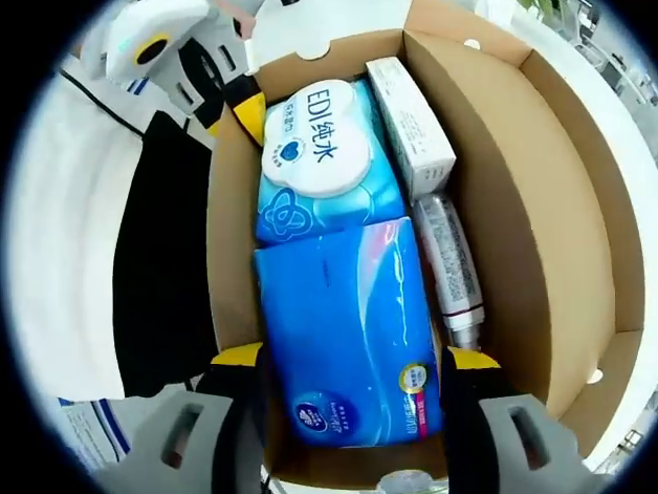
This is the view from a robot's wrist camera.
- In this picture, how far from the camera is the surface at (355, 92)? Answer in a sentence.
- The z-distance from the camera to the surface at (355, 92) is 0.137 m.
- Tell me: the surface at (524, 238) or the surface at (479, 336), which is nearer the camera? Answer in a sentence.
- Of the two, the surface at (524, 238) and the surface at (479, 336), the one nearest the camera is the surface at (524, 238).
- How much distance lies between the surface at (355, 92) and the surface at (479, 336), point to point? Answer in a sentence.
- The actual distance between the surface at (355, 92) and the surface at (479, 336) is close to 0.194 m.
- I want to know how far the surface at (437, 265) is from the camera. Answer in a sentence.
- From the viewpoint of this photo, the surface at (437, 265) is 0.127 m away.
- Say the depth of the surface at (374, 308). Answer in a sentence.
- The estimated depth of the surface at (374, 308) from the camera is 0.104 m.
- For this image, determine the depth of the surface at (474, 302). Answer in a sentence.
- The camera is separated from the surface at (474, 302) by 0.113 m.
